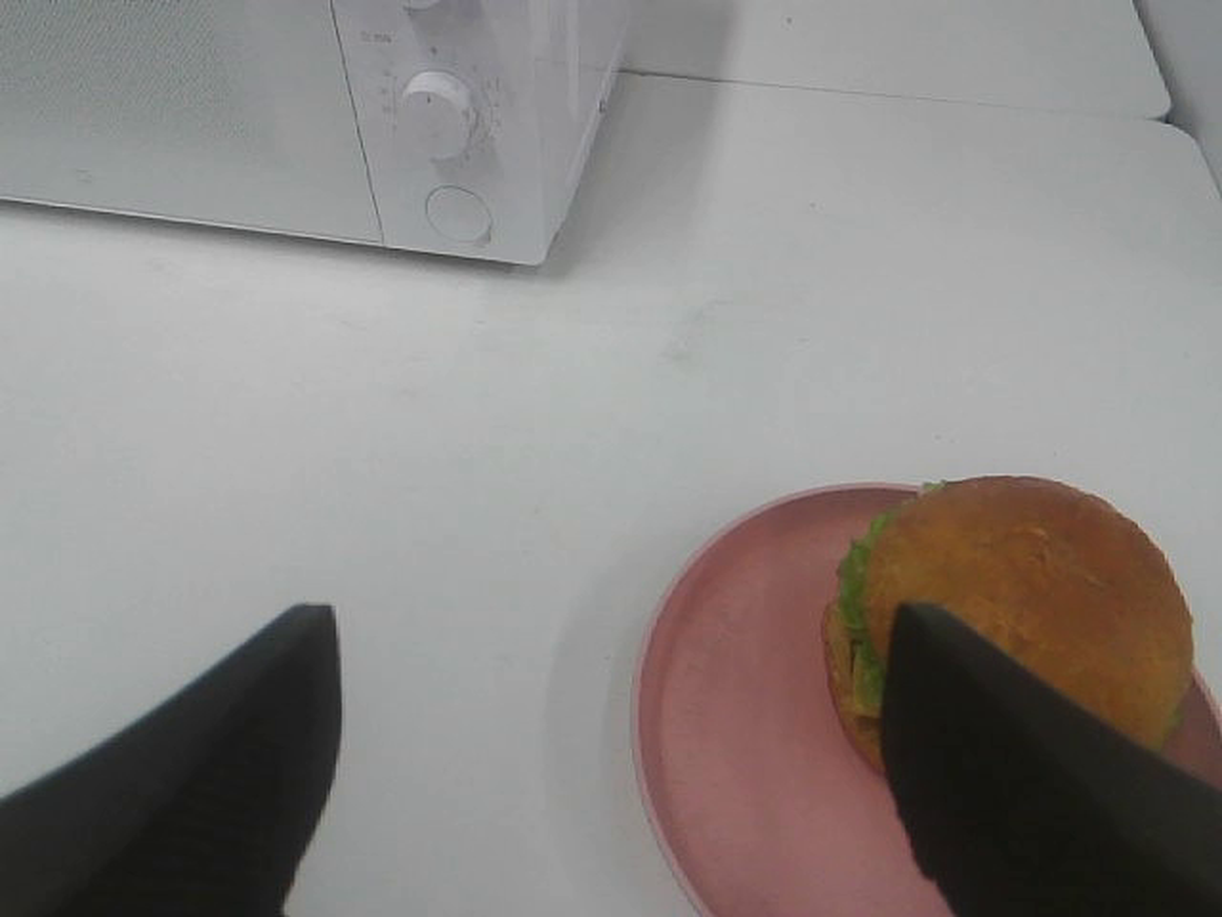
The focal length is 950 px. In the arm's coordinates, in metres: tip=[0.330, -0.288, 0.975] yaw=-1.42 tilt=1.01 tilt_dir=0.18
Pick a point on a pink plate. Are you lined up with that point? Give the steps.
Pink plate: pixel (745, 734)
Spot straight below the gripper: below the picture
Gap right in the picture ≈ 0.044 m
Gap up in the picture ≈ 0.078 m
Picture right, in the arm's axes = (cos(yaw), sin(yaw)) = (cos(-1.42), sin(-1.42)) = (0.150, -0.989)
Picture up, in the arm's axes = (-sin(yaw), cos(yaw)) = (0.989, 0.150)
Move = gap right × picture right + gap up × picture up = 0.044 × (0.150, -0.989) + 0.078 × (0.989, 0.150) = (0.084, -0.032) m
New position = tip + move = (0.330, -0.288) + (0.084, -0.032) = (0.414, -0.320) m
Distance to move = √(0.084² + (-0.032)²) = 0.090 m
Lined up (within 0.02 m)? 0.090 ≥ 0.02, so no
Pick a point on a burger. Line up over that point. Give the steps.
Burger: pixel (1012, 593)
Spot straight below the gripper: below the picture
Gap right in the picture ≈ 0.112 m
Gap up in the picture ≈ 0.078 m
Picture right, in the arm's axes = (cos(yaw), sin(yaw)) = (cos(-1.42), sin(-1.42)) = (0.150, -0.989)
Picture up, in the arm's axes = (-sin(yaw), cos(yaw)) = (0.989, 0.150)
Move = gap right × picture right + gap up × picture up = 0.112 × (0.150, -0.989) + 0.078 × (0.989, 0.150) = (0.094, -0.099) m
New position = tip + move = (0.330, -0.288) + (0.094, -0.099) = (0.424, -0.387) m
Distance to move = √(0.094² + (-0.099)²) = 0.137 m
Lined up already (within 0.02 m)? 0.137 ≥ 0.02, so no
